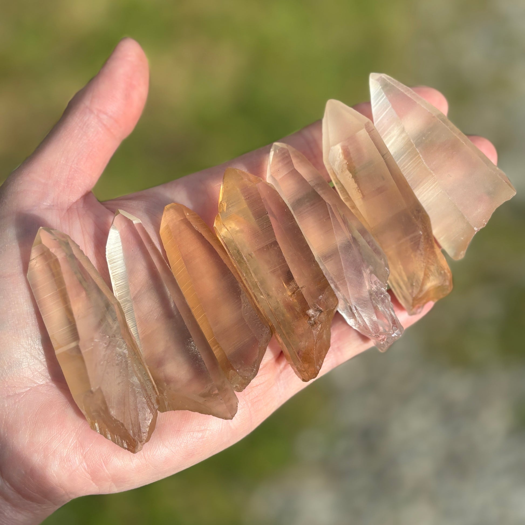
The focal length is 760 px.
Give me the depth of the tangerine quartz crystal near x=92, y=341.
a: 458 millimeters
b: 239 millimeters
Answer:
b
Give me the depth of the spot at x=433, y=127.
a: 792 millimeters
b: 460 millimeters
c: 268 millimeters
Answer:
c
Give me the depth of the spot at x=98, y=163.
a: 273 millimeters
b: 504 millimeters
Answer:
a
Give me the depth of the spot at x=388, y=228.
a: 267 millimeters
b: 572 millimeters
Answer:
a
Give me the depth of the spot at x=438, y=167.
a: 266 millimeters
b: 130 millimeters
Answer:
a
How distant is the tangerine quartz crystal near x=92, y=341 from the spot at x=438, y=167?
a: 1046 millimeters
b: 131 millimeters
c: 262 millimeters
d: 524 millimeters
Answer:
b
